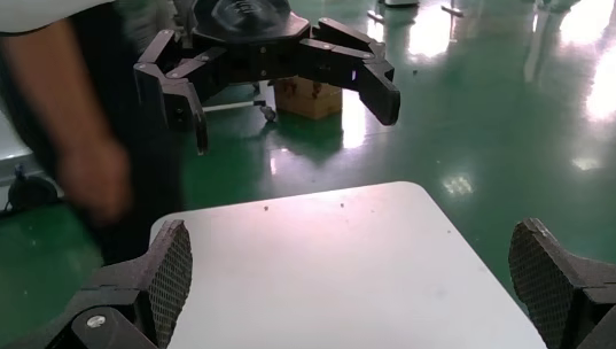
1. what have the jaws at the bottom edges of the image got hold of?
nothing, they're open and empty
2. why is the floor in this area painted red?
The floor isn't red, it's green.
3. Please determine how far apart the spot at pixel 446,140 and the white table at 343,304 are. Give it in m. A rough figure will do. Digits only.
2.3
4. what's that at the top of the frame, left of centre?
a black robotic gripper with jointed fingers
